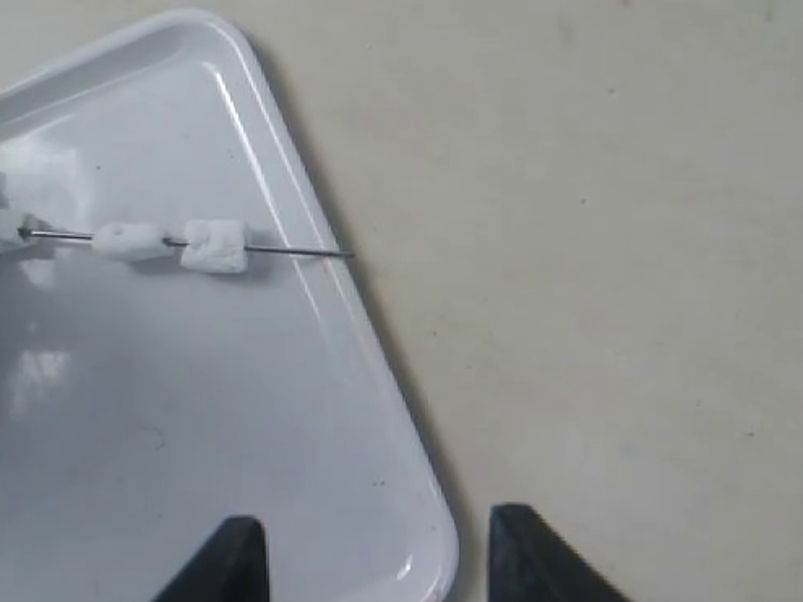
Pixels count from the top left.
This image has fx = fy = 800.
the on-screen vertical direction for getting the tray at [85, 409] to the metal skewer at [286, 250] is up
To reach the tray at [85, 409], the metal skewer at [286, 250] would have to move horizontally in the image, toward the left.
